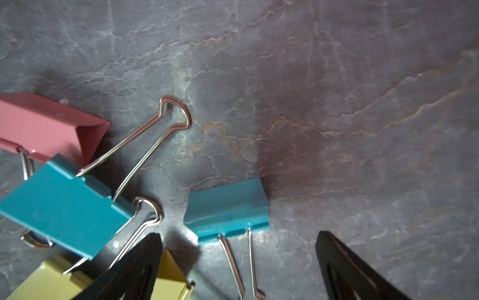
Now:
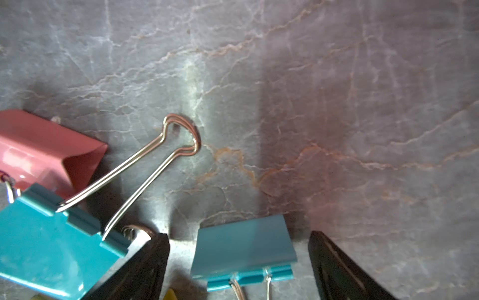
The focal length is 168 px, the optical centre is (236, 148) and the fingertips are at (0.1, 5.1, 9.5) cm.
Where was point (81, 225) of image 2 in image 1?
[96, 188]
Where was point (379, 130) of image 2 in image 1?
[332, 104]
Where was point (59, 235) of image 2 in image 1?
[79, 196]
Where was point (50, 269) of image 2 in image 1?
[72, 225]
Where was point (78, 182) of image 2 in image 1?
[86, 153]
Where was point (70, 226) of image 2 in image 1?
[87, 189]
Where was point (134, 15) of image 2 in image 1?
[133, 14]
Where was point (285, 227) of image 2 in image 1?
[262, 188]
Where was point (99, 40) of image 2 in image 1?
[103, 34]
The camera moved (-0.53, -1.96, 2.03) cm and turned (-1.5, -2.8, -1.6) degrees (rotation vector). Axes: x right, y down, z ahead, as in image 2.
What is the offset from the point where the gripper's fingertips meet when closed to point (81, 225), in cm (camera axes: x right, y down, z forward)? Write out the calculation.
Match in image 1: (96, 188)
Lens distortion: small
Corrected for the turn = (96, 188) rotated by (1.5, 2.8, 1.6) degrees = (109, 178)
Disparity in y = 178 - 225 = -47 px
Pixels from centre = 178 - 148 = 30 px
Depth = (focal length · move down - pixels from centre · move ahead) / disparity = (168 · (-1.96) - 30 · 2.03) / (-47) = (-329.28 - 60.9) / (-47) = -390.18 / (-47) = 8.3 cm
Right of the camera ≈ -7.7 cm
Down from the camera ≈ 3.6 cm
From the fingertips = (right, down, depth) - fingertips = (-7.7, 3.6, 8.3) - (0.1, 5.1, 9.5) = (-7.8, -1.5, -1.2) cm
Between the fingers? no
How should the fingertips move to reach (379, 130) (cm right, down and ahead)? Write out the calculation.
Match in image 1: (332, 104)
Lens distortion: small
Corrected for the turn = (332, 104) rotated by (1.5, 2.8, 1.6) degrees = (345, 101)
Disparity in x = 345 - 379 = -34 px
Pixels from centre = 345 - 236 = 109 px
Depth = (focal length · move right - pixels from centre · move ahead) / disparity = (168 · (-0.53) - 109 · 2.03) / (-34) = (-89.04 - 221.27) / (-34) = -310.31 / (-34) = 9.1 cm
Right of the camera = (x - centre x) · depth / focal length = (379 - 236) · 9.1 / 168 = 7.7 cm
Down from the camera = (y - centre y) · depth / focal length = (130 - 148) · 9.1 / 168 = -1.0 cm
From the fingertips = (right, down, depth) - fingertips = (7.7, -1.0, 9.1) - (0.1, 5.1, 9.5) = (7.6, -6.1, -0.4) cm
Between the fingers? no
